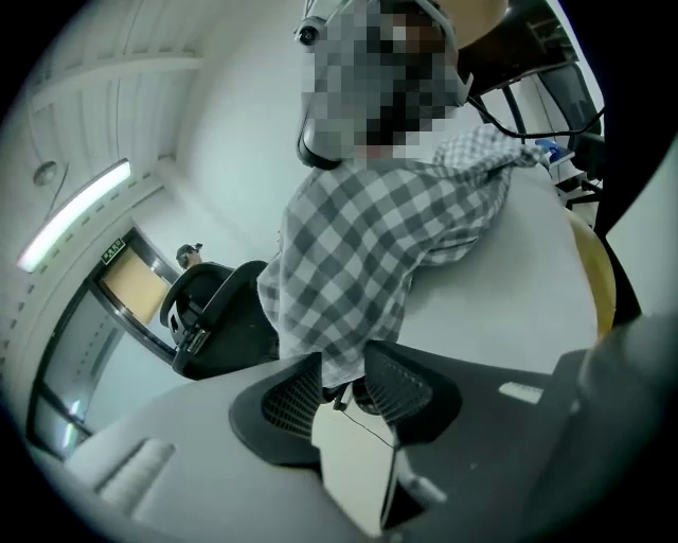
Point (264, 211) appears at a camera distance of 5 ft.
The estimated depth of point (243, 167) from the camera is 4 ft.
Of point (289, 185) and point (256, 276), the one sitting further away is point (289, 185).
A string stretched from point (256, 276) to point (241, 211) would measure 6 ft.
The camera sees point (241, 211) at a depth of 5 ft.
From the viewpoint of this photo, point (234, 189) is 5 ft away.
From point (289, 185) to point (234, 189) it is 2 ft.
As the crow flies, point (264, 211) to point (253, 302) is 5 ft.
